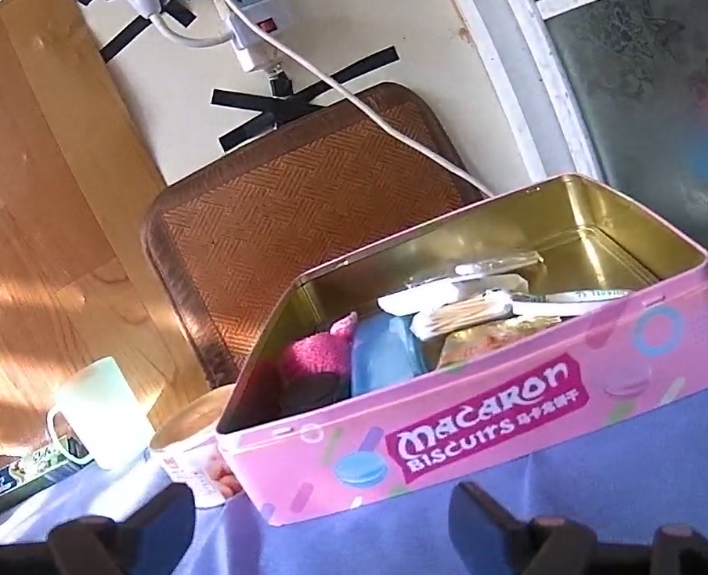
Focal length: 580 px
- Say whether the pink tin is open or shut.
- open
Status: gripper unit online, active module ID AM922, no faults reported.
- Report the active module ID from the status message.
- The active module ID is AM922.
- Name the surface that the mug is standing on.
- a table with a blue cloth
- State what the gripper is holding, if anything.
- nothing
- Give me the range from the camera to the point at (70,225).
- approximately 61.2 cm
